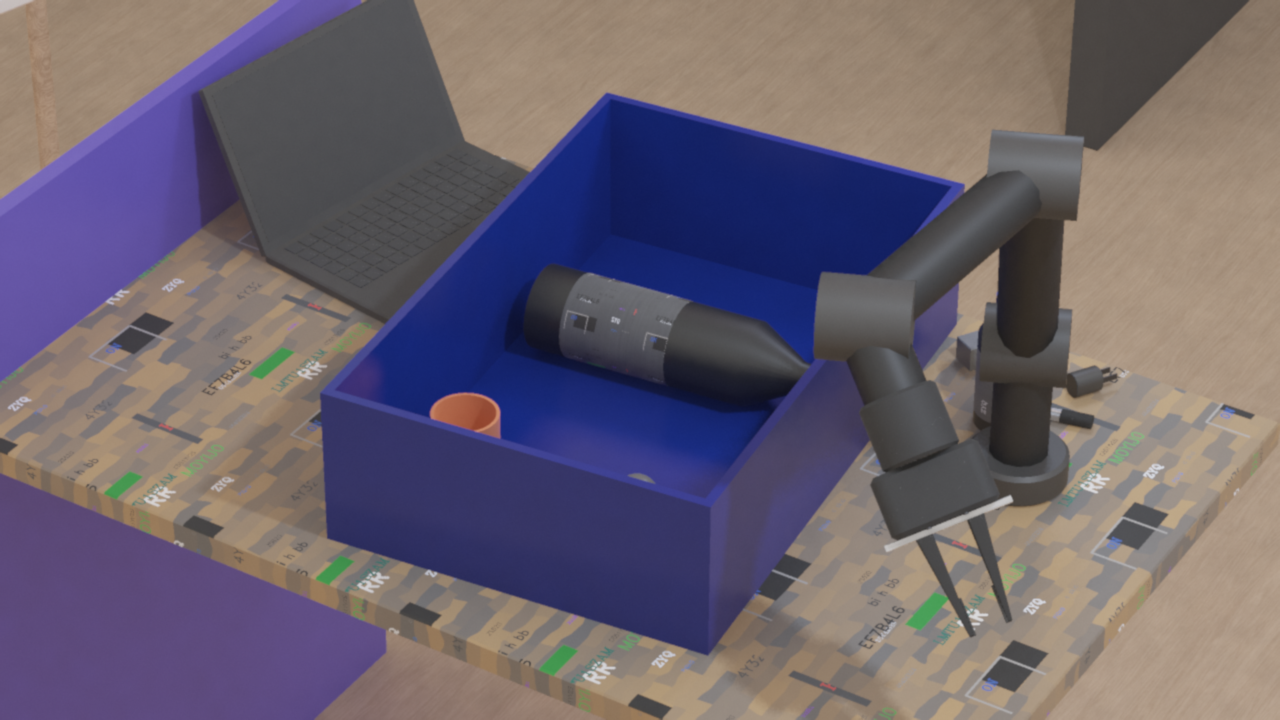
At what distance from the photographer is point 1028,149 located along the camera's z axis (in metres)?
3.640

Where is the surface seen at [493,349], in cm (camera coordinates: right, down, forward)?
(-14.7, -1.1, 414.3)

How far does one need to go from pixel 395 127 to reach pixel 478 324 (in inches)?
15.95

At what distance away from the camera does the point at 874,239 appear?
4.198 m

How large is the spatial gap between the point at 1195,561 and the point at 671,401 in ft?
4.192

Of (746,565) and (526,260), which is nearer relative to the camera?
(746,565)

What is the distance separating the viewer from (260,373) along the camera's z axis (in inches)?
163.10

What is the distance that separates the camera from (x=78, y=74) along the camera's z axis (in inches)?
241.41

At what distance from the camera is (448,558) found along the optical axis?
386.0cm

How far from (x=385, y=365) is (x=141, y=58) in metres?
2.356

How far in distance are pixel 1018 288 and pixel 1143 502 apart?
312mm

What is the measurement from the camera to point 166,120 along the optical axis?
4240 millimetres

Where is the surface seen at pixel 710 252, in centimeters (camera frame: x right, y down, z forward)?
(7.4, -11.2, 430.2)

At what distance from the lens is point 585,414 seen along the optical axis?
4.082 meters

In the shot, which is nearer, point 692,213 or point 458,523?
point 458,523

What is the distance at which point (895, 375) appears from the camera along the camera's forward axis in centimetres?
353.0

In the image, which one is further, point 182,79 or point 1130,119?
point 1130,119
